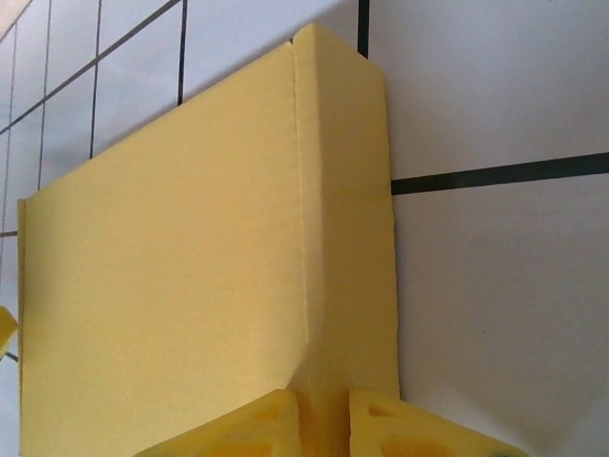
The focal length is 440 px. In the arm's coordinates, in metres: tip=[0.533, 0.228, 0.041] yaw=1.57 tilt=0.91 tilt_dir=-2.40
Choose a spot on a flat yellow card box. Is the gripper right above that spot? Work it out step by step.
Flat yellow card box: pixel (173, 294)
Going straight down, the gripper lands at: (324, 413)
Gap right in the picture ≈ -0.051 m
Gap up in the picture ≈ 0.029 m
Picture right, in the arm's axes = (cos(yaw), sin(yaw)) = (cos(1.57), sin(1.57)) = (0.001, 1.000)
Picture up, in the arm's axes = (-sin(yaw), cos(yaw)) = (-1.000, 0.001)
Move = gap right · picture right + gap up · picture up = -0.051 · (0.001, 1.000) + 0.029 · (-1.000, 0.001) = (-0.029, -0.051) m
Goal = tip + move = (0.533, 0.228) + (-0.029, -0.051) = (0.504, 0.177) m
Distance to move = √((-0.029)² + (-0.051)²) = 0.059 m
Lined up (within 0.02 m)? 0.059 ≥ 0.02, so no
